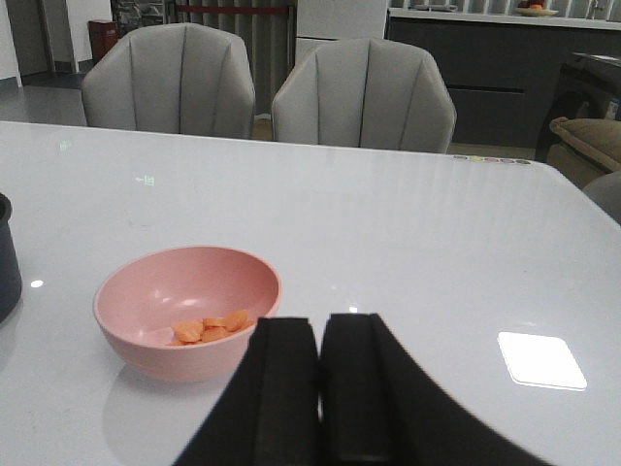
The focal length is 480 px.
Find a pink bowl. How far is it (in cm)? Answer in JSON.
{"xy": [167, 286], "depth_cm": 41.2}
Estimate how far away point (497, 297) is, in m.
0.48
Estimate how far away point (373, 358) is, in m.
0.10
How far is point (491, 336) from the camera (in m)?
0.42
